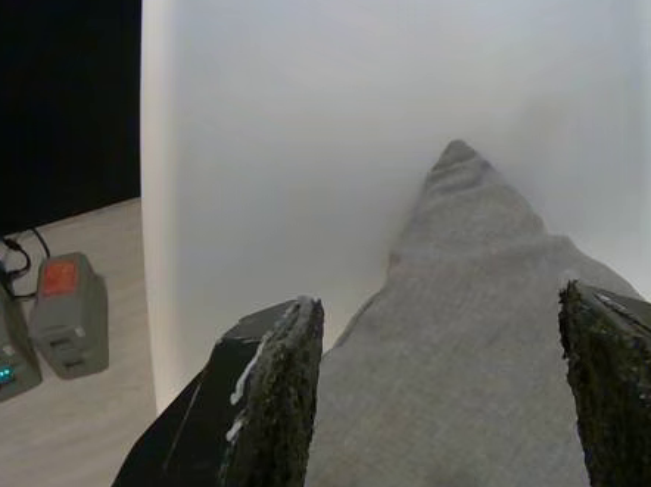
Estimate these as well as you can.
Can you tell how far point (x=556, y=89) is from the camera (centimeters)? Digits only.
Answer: 38.1
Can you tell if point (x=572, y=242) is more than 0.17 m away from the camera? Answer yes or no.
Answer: Yes
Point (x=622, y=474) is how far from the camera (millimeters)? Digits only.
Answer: 76
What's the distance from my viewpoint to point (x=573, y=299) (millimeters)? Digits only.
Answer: 98
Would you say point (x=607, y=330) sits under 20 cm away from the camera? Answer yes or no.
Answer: Yes
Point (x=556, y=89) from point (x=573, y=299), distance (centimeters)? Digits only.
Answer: 32.3
